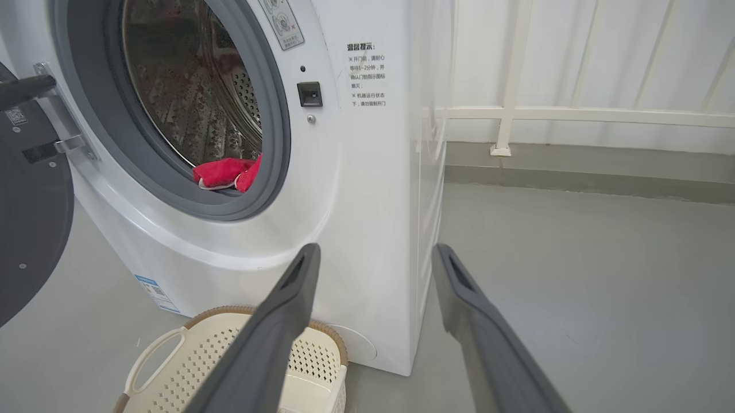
camera depth of pixel (x=53, y=381)	56 cm
the white railing at (x=574, y=115) camera range	97 cm
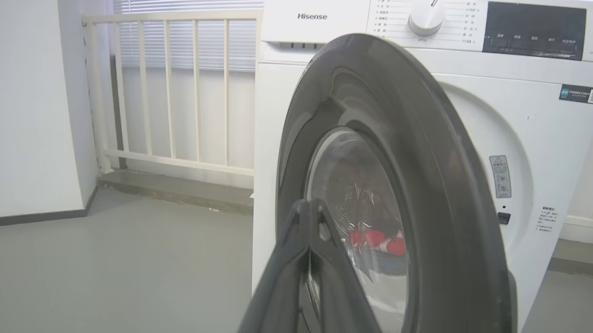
camera depth of pixel (x=150, y=108)	180 cm
the white wall at (x=18, y=110) camera range	126 cm
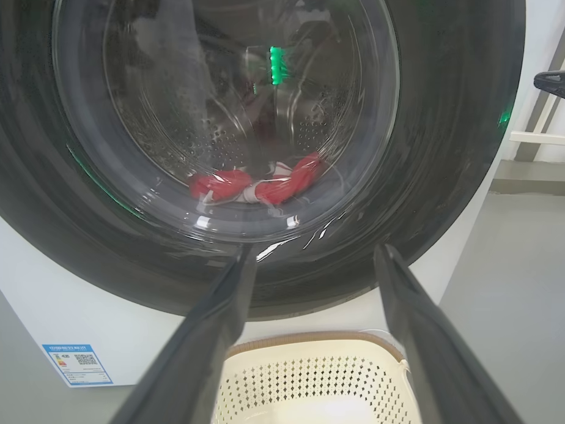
camera depth of pixel (x=201, y=120)	37 cm
pixel (x=330, y=249) camera range	34 cm
